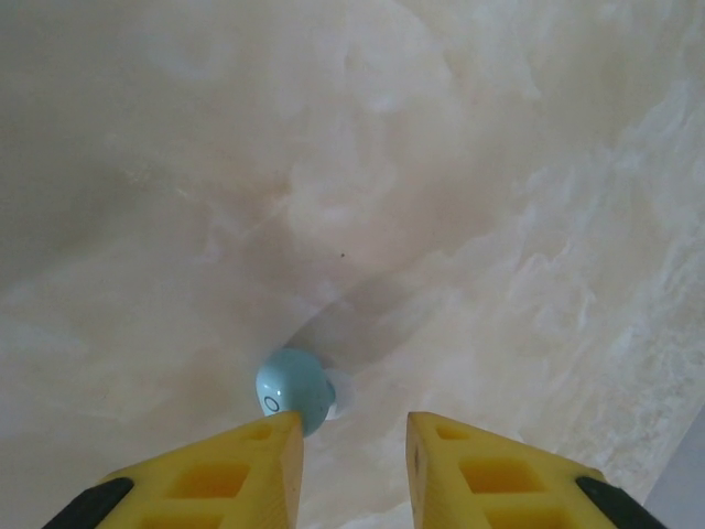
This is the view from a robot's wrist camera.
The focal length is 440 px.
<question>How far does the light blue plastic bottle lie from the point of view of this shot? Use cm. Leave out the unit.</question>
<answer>9.8</answer>
